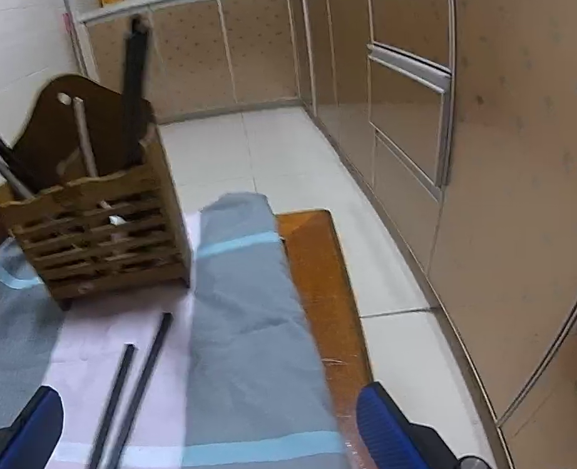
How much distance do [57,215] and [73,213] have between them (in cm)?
1.5

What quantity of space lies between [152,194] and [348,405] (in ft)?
0.678

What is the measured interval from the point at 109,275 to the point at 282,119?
6.076 feet

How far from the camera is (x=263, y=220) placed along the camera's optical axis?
39.0 cm

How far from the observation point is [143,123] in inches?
9.28

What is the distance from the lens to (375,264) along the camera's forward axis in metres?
1.015

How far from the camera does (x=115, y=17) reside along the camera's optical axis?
1743 mm

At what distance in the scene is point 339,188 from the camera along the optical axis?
4.462 feet

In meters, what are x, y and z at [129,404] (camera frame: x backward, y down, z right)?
(-0.233, 0.118, -0.108)

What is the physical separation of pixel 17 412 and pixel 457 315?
763mm

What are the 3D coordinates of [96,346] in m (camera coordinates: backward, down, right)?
(-0.282, 0.092, -0.159)

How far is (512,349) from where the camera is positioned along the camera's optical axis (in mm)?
536

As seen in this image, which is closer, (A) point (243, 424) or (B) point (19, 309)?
(A) point (243, 424)

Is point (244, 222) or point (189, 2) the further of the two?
point (189, 2)

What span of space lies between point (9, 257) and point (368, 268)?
32.89 inches

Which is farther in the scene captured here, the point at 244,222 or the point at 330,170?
the point at 330,170

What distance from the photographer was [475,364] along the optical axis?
0.655 metres

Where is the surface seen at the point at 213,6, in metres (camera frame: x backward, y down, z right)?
(-1.817, -1.257, -0.342)

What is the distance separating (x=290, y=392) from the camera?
232 mm

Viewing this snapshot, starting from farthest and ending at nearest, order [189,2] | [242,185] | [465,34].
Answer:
[189,2]
[242,185]
[465,34]

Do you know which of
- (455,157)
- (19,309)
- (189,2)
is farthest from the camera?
(189,2)

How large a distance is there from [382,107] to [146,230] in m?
0.846

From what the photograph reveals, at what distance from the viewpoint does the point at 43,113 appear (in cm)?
27.3
